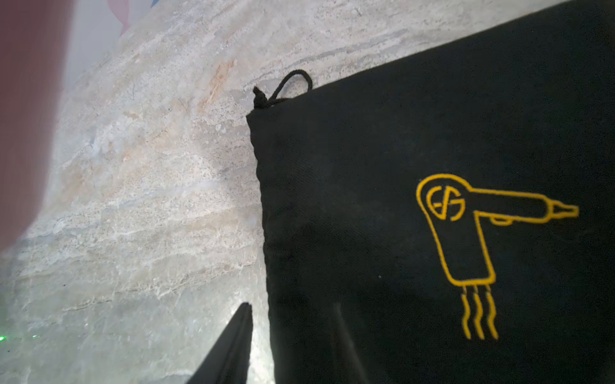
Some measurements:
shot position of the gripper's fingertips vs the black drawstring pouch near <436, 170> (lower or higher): lower
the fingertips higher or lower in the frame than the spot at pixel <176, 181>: lower
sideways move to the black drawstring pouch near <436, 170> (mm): 77 to the right
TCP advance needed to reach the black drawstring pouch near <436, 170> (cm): 4.8
